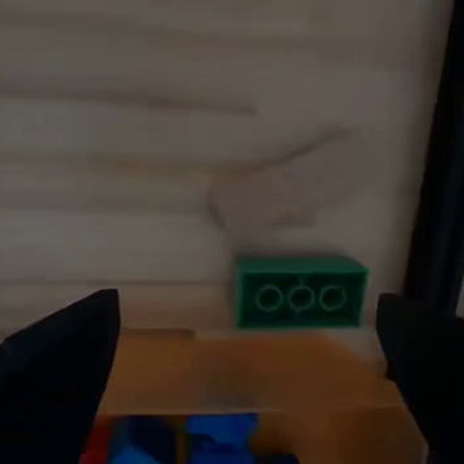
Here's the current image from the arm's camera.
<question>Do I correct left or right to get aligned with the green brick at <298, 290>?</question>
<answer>It's right for the green brick at <298, 290>.</answer>
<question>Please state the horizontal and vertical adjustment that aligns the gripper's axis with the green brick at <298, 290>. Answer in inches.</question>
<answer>You'd move 1.3 inches right and 1.8 inches down.</answer>
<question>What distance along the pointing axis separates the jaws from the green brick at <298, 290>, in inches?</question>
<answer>The green brick at <298, 290> is 3.7 inches ahead.</answer>
